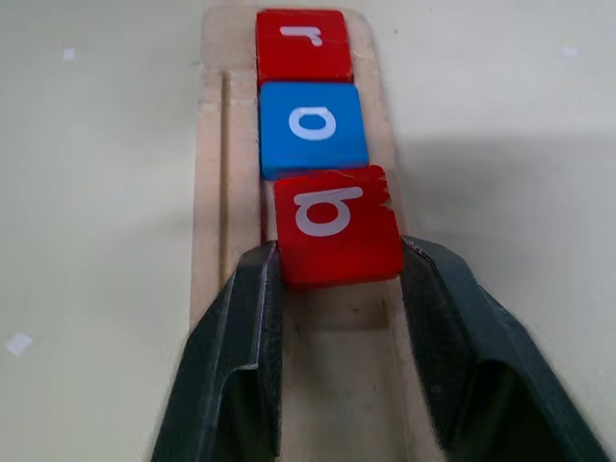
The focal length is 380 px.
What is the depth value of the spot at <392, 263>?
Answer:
0.091 meters.
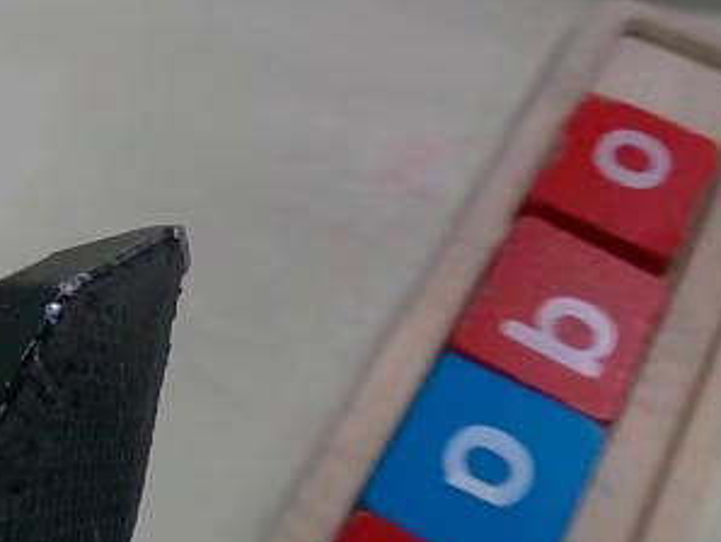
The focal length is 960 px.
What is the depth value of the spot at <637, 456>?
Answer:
0.163 meters.
